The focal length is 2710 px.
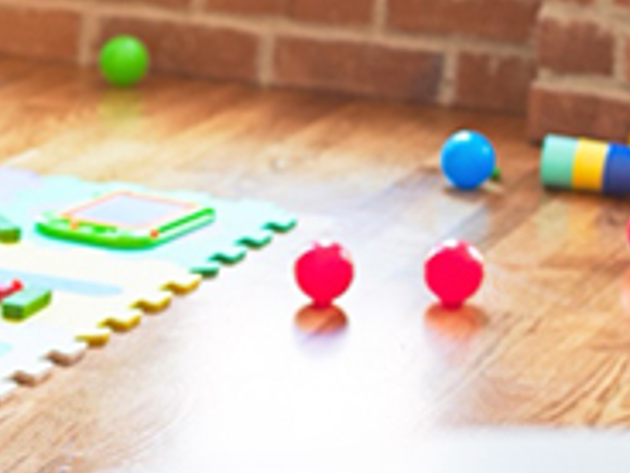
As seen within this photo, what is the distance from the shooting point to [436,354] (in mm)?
2691

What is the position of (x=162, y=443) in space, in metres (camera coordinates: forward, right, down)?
(2.39, -0.13, 0.18)

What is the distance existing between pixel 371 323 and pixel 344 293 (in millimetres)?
99

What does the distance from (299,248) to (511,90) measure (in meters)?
0.88

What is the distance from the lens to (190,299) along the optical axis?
2.83m

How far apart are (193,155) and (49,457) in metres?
1.20

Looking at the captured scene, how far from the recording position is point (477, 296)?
9.53ft

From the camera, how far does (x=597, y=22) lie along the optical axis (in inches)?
140

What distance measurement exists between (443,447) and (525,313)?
177 cm

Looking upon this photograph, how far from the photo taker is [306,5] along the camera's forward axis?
154 inches

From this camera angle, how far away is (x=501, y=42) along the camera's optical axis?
3.86 meters

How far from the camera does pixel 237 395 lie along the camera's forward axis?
253 cm

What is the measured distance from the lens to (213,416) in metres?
2.47

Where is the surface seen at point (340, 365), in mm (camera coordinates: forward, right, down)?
(2642, 24, 125)

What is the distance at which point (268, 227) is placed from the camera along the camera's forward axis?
3.12 meters

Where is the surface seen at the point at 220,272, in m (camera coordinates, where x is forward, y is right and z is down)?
(2.93, -0.10, 0.04)

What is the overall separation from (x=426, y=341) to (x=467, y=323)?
0.08 m
